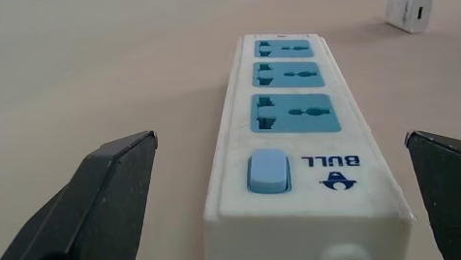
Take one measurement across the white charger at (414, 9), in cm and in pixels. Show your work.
Real size ≈ 4.3 cm
Edge pixels: (386, 4), (430, 13)
Apparent size = √((430 - 386)² + (13 - 4)²) = 45 px
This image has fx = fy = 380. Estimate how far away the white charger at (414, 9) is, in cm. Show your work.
Depth = focal length · real size / apparent size = 380 · 4.3 / 45 = 36.3 cm
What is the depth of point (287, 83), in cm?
17.1
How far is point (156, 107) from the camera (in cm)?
22.3
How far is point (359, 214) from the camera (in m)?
0.096
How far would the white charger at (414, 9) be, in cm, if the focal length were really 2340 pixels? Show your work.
Depth = focal length · real size / apparent size = 2340 · 4.3 / 45 = 223.6 cm
